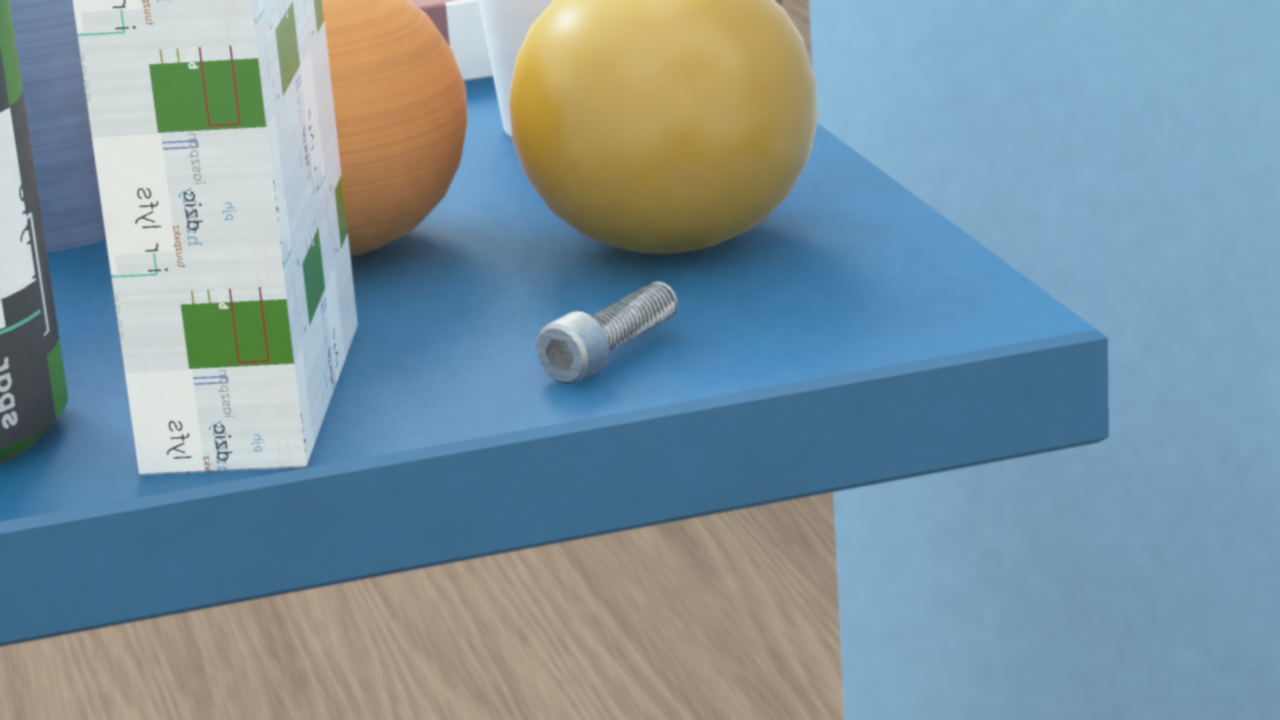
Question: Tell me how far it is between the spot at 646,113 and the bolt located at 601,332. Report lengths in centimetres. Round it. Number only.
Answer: 7

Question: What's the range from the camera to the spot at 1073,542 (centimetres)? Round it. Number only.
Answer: 125

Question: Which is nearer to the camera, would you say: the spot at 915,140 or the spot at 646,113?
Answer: spot at 646,113

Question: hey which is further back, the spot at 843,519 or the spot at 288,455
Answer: spot at 843,519

